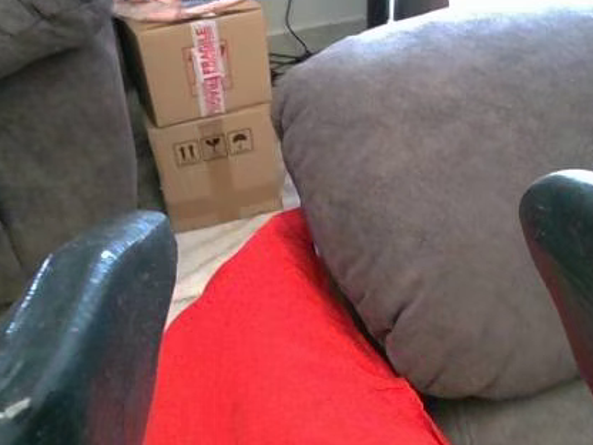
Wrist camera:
**Question:** When you look at this photo, can you tell me which of the two, the surface at (104, 84) or the surface at (130, 0), is positioned farther away from the camera that took it?
**Answer:** I think the surface at (130, 0).

**Question:** How distant is the surface at (351, 268) from the surface at (258, 196)?
**Answer:** That's roughly 85.4 cm.

**Question:** How much distance separates the camera from the surface at (435, 365)?
**Answer:** It's 29.9 cm away.

**Question:** Does the surface at (351, 268) lie beyond 20 cm of the camera? Return a boolean.
**Answer:** true

**Question:** Report the depth value at the surface at (186, 150).
**Answer:** The depth is 107.1 cm.

